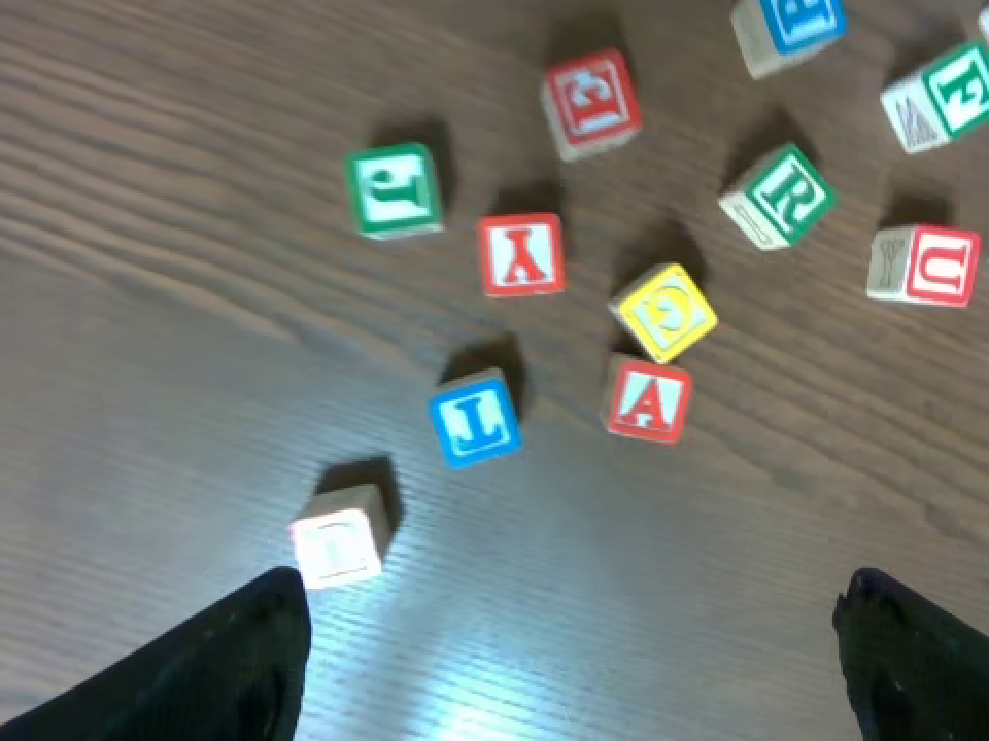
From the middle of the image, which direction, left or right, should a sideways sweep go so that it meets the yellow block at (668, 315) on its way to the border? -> right
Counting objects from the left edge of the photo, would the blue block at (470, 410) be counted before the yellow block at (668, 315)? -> yes
